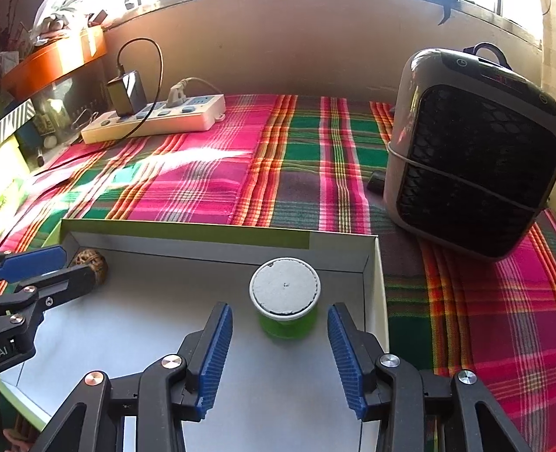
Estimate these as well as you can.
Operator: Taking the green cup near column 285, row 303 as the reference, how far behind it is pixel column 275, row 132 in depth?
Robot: 18.9cm
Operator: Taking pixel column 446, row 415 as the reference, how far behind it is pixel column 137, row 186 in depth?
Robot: 19.1cm
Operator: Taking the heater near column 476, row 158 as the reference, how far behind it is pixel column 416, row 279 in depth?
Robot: 4.0cm
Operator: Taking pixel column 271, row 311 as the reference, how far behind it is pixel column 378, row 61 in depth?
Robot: 25.7cm
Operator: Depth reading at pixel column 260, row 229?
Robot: 14.7cm
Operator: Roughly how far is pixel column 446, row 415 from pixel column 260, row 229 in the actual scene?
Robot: 12.4cm
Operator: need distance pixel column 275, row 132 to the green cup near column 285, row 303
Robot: 23.9cm
